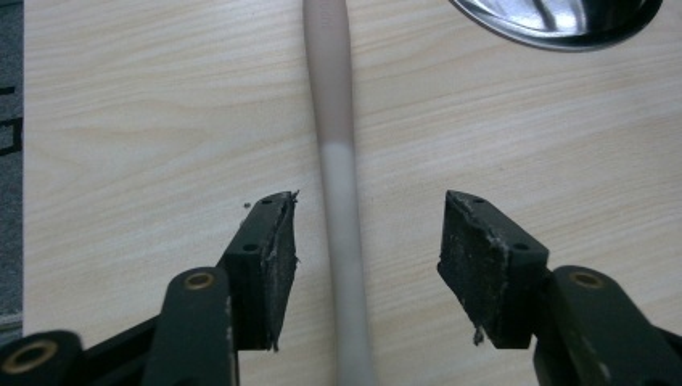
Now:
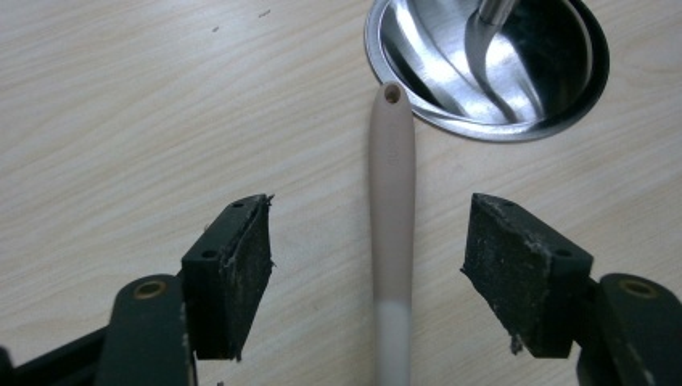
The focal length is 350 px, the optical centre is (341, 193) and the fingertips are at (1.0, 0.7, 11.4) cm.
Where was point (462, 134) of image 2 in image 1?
[503, 34]
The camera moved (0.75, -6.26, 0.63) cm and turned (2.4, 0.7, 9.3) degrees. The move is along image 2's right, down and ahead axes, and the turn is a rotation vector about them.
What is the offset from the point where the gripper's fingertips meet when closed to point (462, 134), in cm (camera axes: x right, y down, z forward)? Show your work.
In image 1: (503, 34)
Lens distortion: small
Corrected for the turn = (503, 34) rotated by (-2.4, -0.7, -9.3) degrees = (469, 29)
Parallax in y = 29 - 134 = -105 px
Pixels from centre = 29 - 193 = -164 px
Depth = (focal length × move down - pixels from centre × move ahead) / parallax = (350 × (-6.26) - (-164) × 0.63) / (-105) = (-2191 - (-103.32)) / (-105) = -2087.68 / (-105) = 19.9 cm
Right of the camera = (x - centre x) × depth / focal length = (462 - 341) × 19.9 / 350 = 6.9 cm
Down from the camera = (y - centre y) × depth / focal length = (134 - 193) × 19.9 / 350 = -3.4 cm
From the fingertips = (right, down, depth) - fingertips = (6.9, -3.4, 19.9) - (1.0, 0.7, 11.4) = (5.9, -4.1, 8.5) cm
Between the fingers? no
